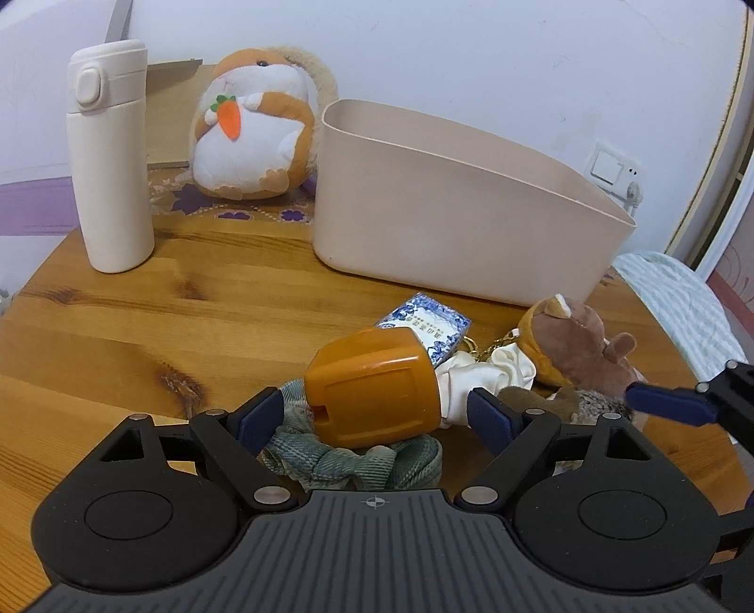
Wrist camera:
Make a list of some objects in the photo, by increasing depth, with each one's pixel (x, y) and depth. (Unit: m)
striped cloth: [295, 451]; 0.121 m
orange plastic container: [367, 387]; 0.125 m
white satin scrunchie: [507, 366]; 0.186 m
brown plush toy: [566, 343]; 0.199 m
beige plastic bin: [403, 195]; 0.232 m
blue floral packet: [440, 328]; 0.238 m
hamster plush toy: [254, 130]; 0.285 m
white wall socket: [609, 169]; 0.529 m

